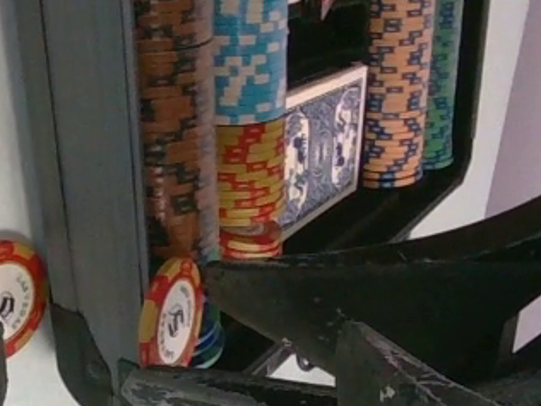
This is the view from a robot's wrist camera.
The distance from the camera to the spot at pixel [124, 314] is 217 millimeters.
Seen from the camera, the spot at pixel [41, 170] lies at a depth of 217 millimeters.
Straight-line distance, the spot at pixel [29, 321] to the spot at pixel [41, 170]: 54 millimeters.
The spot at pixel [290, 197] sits 332 millimeters from the camera.
